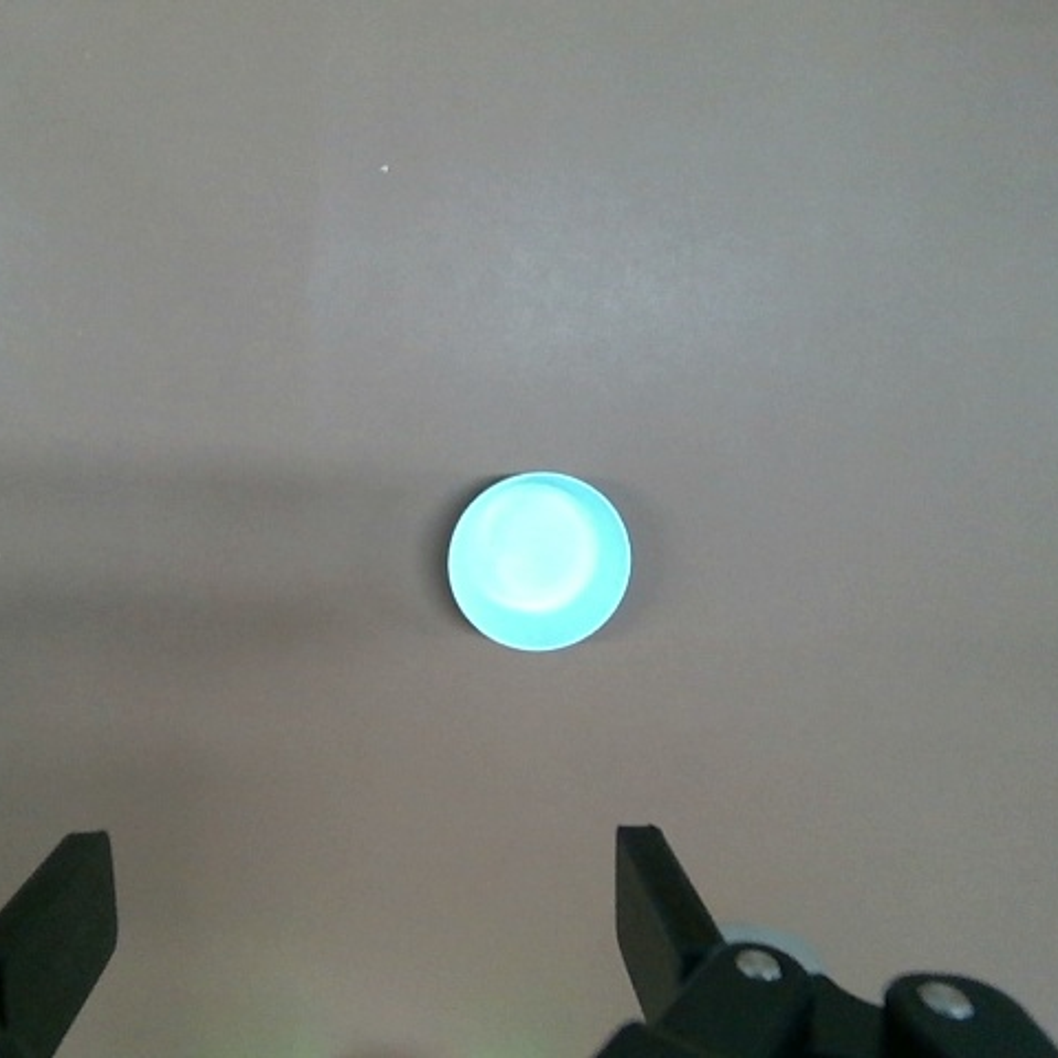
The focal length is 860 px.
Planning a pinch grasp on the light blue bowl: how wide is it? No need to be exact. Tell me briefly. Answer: 12cm
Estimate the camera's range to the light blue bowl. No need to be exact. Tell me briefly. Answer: Roughly 59cm.
